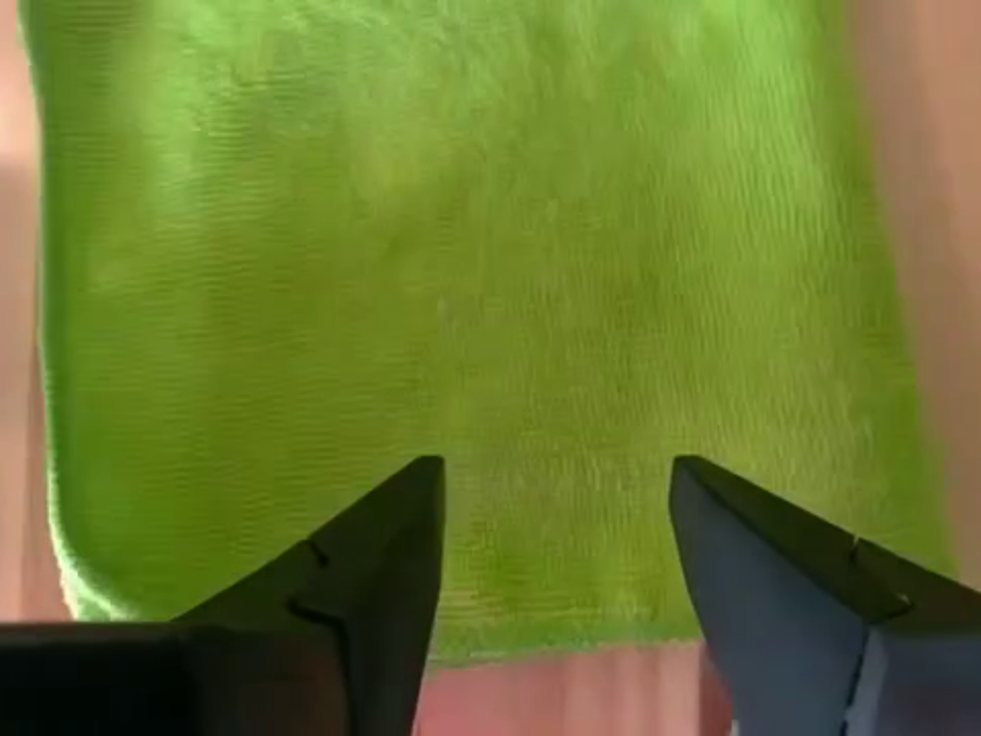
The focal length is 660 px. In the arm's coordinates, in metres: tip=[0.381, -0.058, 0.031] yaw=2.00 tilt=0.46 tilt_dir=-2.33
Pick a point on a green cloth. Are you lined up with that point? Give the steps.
Green cloth: pixel (460, 307)
Spot straight below the gripper: (586, 472)
Offset right in the image ≈ -0.028 m
Offset up in the image ≈ 0.038 m
Image right, in the arm's axes = (cos(yaw), sin(yaw)) = (cos(2.00), sin(2.00)) = (-0.416, 0.909)
Image up, in the arm's axes = (-sin(yaw), cos(yaw)) = (-0.909, -0.416)
Move = offset right × image right + offset up × image up = -0.028 × (-0.416, 0.909) + 0.038 × (-0.909, -0.416) = (-0.023, -0.041) m
Goal = tip + move = (0.381, -0.058) + (-0.023, -0.041) = (0.358, -0.099) m
Distance to move = √((-0.023)² + (-0.041)²) = 0.047 m
Lined up (within 0.02 m)? 0.047 ≥ 0.02, so no
